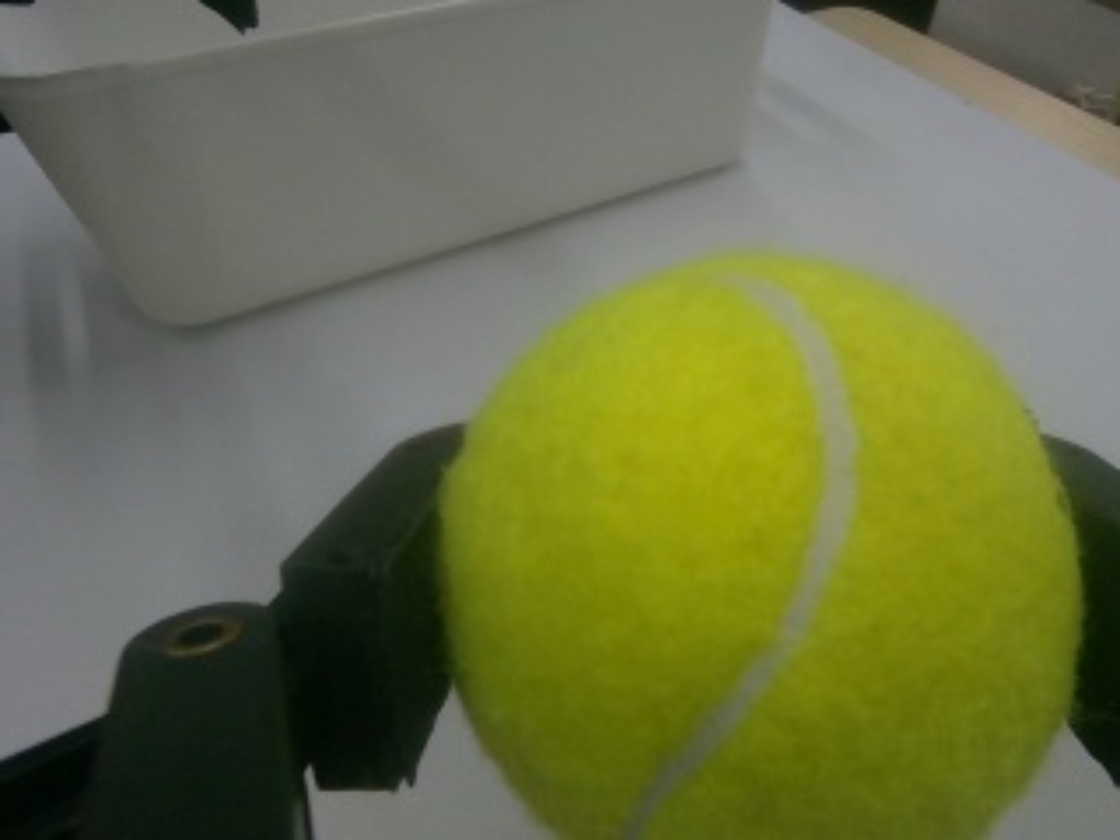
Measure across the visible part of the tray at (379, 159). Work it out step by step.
Real size ≈ 25.5 cm
Edges: (36, 162), (729, 162)
Size in the image = 729 - 36 = 693 px
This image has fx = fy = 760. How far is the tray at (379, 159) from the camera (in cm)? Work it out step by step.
Distance = focal length · real size / size in the image = 760 · 25.5 / 693 = 28.0 cm
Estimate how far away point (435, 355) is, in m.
0.271
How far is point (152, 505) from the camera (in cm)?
22.5
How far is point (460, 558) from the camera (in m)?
0.072
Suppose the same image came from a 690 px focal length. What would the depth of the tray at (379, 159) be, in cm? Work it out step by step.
Distance = focal length · real size / size in the image = 690 · 25.5 / 693 = 25.4 cm
